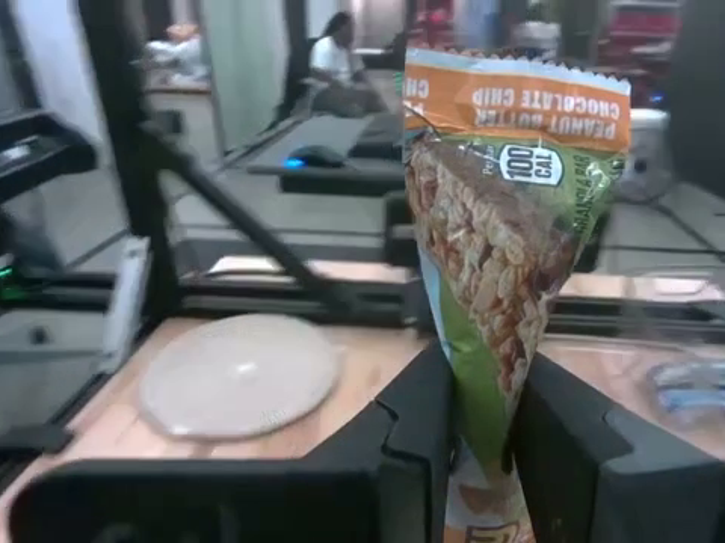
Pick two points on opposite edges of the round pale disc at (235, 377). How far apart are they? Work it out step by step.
Physical size ≈ 19.5 cm
Endpoints: (144, 377), (337, 377)
Size in the image = 337 − 144 = 193 px
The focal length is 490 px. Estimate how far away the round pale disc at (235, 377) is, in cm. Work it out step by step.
Distance = focal length × physical size / size in the image = 490 × 19.5 / 193 = 49.5 cm
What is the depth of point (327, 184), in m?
1.008
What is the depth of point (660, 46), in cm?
365.3
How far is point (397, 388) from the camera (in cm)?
7.9
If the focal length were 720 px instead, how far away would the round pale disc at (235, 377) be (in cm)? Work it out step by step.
Distance = focal length × physical size / size in the image = 720 × 19.5 / 193 = 72.7 cm
